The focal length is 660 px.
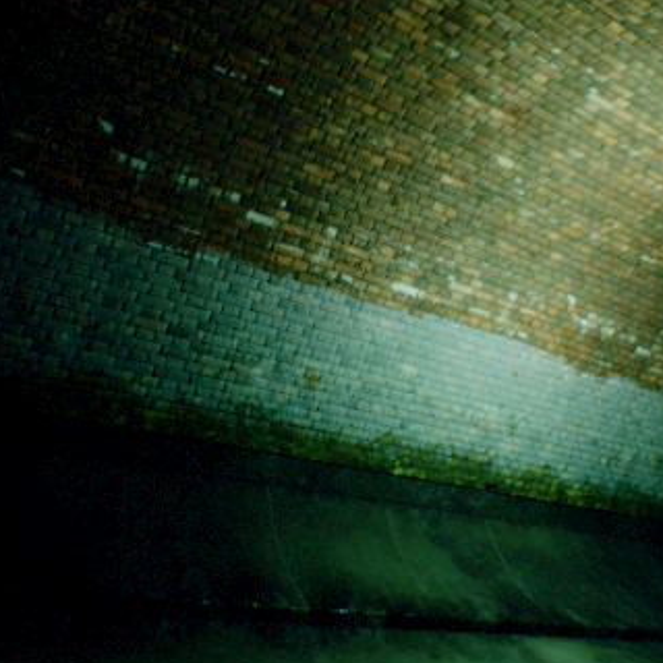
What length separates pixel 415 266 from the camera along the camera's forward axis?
6.31 meters

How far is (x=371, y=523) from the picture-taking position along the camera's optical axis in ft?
20.7

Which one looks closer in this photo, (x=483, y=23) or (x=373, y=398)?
(x=483, y=23)

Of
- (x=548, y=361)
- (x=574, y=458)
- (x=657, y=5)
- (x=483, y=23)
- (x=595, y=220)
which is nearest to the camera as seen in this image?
(x=657, y=5)

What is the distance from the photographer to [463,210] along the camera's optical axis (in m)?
6.23

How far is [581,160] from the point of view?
6076 mm

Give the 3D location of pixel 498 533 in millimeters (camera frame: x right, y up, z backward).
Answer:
(1753, -2079, -7079)

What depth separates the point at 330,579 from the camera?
5.43 m

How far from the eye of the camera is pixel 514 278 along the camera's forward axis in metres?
6.79

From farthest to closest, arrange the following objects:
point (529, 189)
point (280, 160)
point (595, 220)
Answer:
1. point (595, 220)
2. point (529, 189)
3. point (280, 160)

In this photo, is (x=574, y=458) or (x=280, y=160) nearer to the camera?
(x=280, y=160)

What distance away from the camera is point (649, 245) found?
7063 millimetres

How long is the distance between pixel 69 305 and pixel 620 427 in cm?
632

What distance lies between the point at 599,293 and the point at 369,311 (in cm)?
281

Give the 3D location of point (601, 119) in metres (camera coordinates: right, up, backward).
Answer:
(2.39, 1.89, -5.65)

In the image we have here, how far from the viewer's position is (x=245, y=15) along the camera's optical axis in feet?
15.4

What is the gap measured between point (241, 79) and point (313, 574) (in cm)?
392

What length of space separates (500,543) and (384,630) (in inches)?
86.8

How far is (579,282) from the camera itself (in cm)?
710

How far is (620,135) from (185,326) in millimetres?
4226

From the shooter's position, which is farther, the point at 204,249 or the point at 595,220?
the point at 595,220

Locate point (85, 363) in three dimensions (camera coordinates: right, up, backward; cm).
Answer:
(-194, -23, -536)

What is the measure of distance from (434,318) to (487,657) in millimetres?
2934
